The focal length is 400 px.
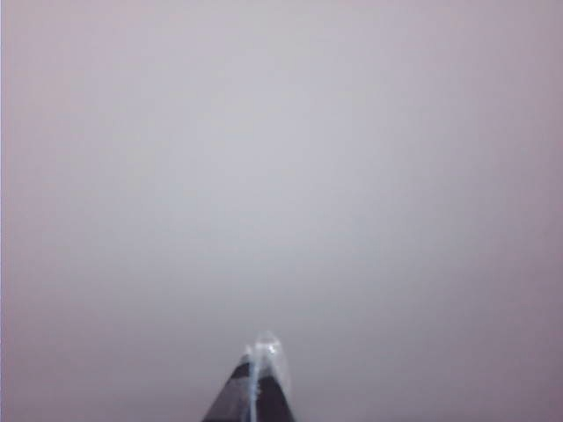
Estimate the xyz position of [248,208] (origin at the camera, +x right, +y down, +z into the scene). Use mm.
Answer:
(-66, -2, 694)

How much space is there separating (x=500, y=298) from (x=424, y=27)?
0.48 m

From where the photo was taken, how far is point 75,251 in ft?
2.31

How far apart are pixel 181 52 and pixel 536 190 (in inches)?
25.22

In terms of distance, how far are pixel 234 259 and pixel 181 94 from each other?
295mm

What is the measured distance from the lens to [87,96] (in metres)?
0.67

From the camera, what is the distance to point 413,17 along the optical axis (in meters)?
0.65

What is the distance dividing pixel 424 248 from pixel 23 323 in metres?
0.73

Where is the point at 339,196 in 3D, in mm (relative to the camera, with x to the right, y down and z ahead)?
(93, -23, 693)

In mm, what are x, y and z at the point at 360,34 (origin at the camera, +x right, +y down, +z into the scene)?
(120, -285, 653)

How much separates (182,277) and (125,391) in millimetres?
246

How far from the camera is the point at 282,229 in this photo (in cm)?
69.9

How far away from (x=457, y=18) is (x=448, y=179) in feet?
0.85

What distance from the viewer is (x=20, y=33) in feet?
2.13

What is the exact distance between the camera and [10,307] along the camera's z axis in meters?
0.72

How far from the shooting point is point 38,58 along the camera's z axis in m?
0.66

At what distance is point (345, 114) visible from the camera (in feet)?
2.21

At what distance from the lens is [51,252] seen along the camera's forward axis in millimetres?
704
